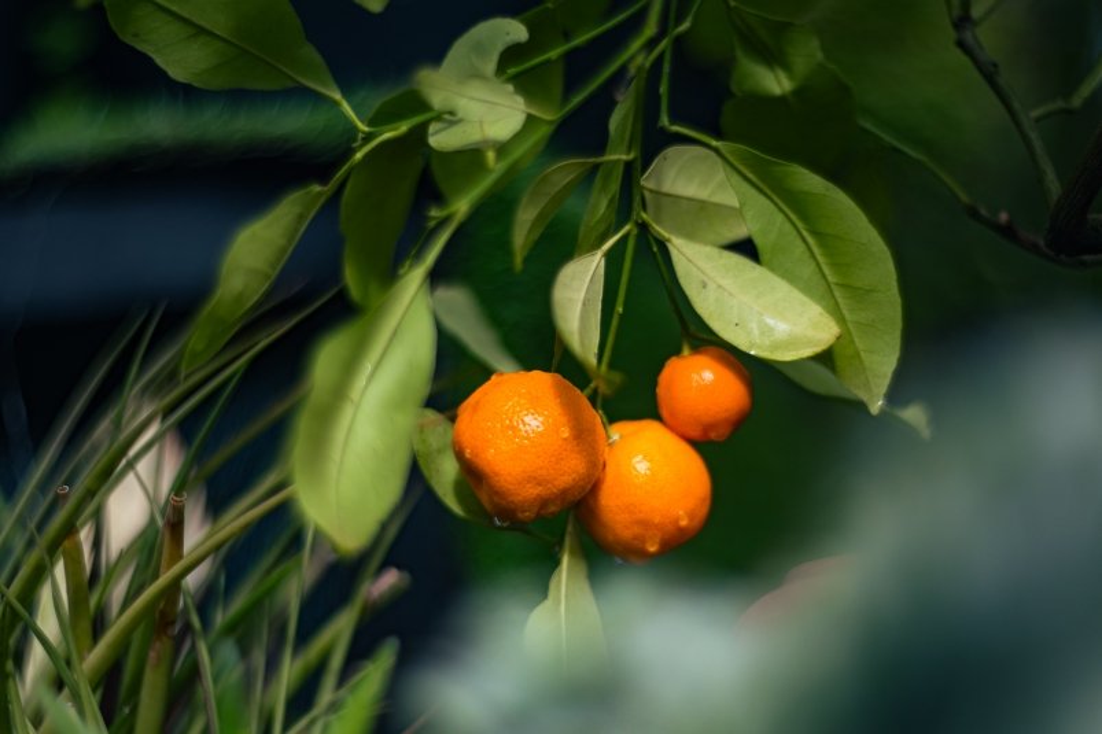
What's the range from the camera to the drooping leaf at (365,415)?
Approximately 477 mm.
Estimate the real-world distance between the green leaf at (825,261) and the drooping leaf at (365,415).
Approximately 120 mm.
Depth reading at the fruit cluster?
Approximately 525 mm.
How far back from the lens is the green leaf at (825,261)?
Approximately 502 mm.
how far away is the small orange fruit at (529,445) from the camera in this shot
Approximately 493 mm.
